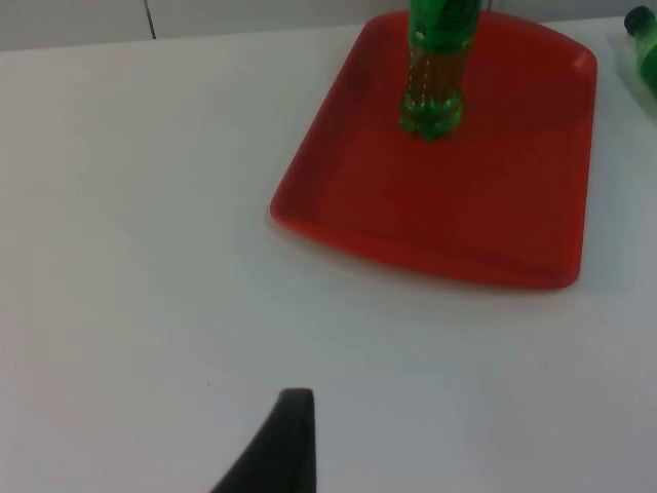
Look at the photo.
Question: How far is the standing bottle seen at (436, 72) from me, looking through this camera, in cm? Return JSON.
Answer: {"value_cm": 55.3}

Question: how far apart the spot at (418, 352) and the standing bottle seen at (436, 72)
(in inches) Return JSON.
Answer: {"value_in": 9.9}

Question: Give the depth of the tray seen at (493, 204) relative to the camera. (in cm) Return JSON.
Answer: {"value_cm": 55.2}

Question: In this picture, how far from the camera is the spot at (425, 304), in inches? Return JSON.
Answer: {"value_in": 19.2}

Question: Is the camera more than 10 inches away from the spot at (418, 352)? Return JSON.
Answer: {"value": true}

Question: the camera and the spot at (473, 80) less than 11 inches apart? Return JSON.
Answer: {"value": false}

